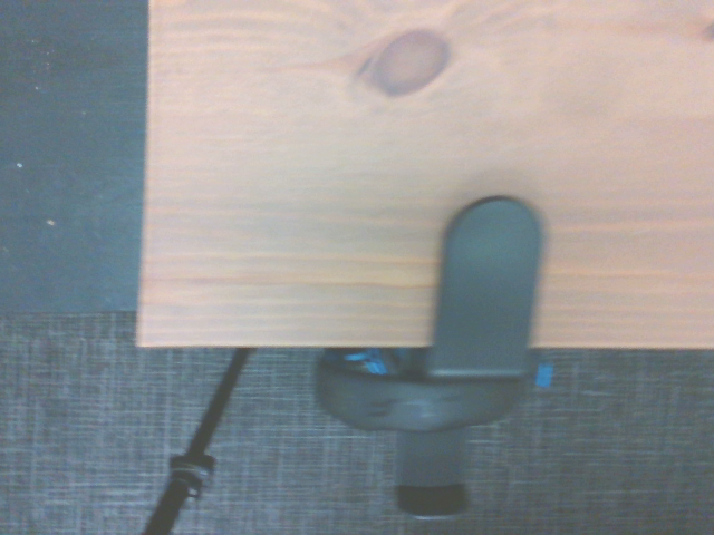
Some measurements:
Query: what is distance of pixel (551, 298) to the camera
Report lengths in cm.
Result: 22.9
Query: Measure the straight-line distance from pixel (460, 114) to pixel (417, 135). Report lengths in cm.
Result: 1.6
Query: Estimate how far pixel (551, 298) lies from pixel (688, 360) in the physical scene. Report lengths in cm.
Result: 57.3
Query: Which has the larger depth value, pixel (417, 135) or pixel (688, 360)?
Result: pixel (688, 360)
